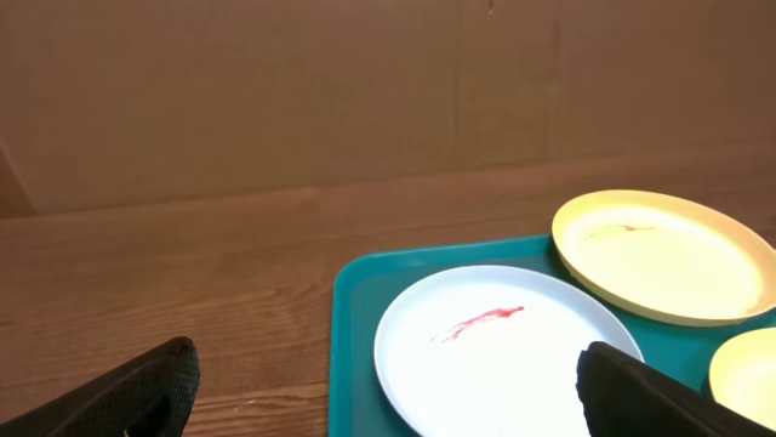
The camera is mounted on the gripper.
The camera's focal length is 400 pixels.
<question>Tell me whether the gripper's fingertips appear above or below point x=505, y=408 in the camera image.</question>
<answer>above</answer>
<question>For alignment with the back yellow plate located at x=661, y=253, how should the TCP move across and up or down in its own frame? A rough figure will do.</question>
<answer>right 27 centimetres, then down 13 centimetres</answer>
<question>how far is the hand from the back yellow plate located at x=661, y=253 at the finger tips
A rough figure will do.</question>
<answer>39 centimetres</answer>
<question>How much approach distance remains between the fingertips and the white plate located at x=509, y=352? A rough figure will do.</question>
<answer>15 centimetres</answer>
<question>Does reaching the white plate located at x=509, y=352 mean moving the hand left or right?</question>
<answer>right</answer>
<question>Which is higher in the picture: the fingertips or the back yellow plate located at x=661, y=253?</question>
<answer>the back yellow plate located at x=661, y=253</answer>
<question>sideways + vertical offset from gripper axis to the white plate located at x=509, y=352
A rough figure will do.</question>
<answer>right 9 centimetres, then down 15 centimetres</answer>
